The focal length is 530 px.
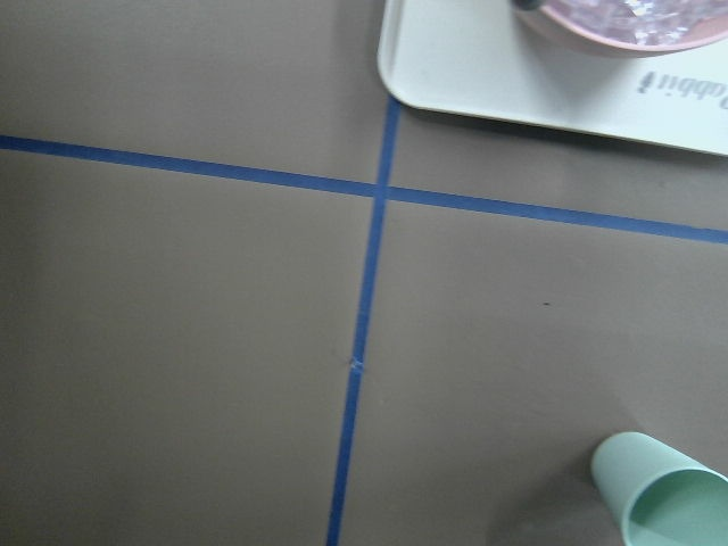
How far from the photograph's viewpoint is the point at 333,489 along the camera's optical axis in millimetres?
418

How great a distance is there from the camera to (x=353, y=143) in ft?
1.291

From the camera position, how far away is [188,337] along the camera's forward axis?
410 mm

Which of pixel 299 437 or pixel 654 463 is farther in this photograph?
pixel 299 437

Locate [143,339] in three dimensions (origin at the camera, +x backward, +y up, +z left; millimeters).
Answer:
(-411, -49, 171)

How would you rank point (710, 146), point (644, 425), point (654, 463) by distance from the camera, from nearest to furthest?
point (654, 463) < point (710, 146) < point (644, 425)

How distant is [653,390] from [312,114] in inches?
13.14

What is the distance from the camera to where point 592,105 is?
383 millimetres

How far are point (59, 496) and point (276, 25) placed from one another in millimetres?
406

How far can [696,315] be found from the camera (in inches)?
15.70

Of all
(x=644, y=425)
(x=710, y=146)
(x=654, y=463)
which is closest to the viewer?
(x=654, y=463)

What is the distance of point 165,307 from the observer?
40.8cm

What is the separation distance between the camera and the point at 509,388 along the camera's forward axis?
40.8cm

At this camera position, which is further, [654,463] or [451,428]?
[451,428]

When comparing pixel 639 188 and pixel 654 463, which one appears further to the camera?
pixel 639 188

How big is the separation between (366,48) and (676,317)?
307 millimetres

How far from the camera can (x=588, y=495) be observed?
41.5 cm

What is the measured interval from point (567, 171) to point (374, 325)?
184mm

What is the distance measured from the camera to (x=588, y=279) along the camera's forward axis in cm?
39.8

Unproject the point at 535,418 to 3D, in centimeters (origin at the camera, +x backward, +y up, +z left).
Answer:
(-40.9, -11.0, -13.2)

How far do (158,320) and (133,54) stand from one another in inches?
7.88

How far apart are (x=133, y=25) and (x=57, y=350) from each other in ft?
0.836

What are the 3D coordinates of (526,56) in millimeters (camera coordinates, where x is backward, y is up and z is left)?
(-382, 159, -117)
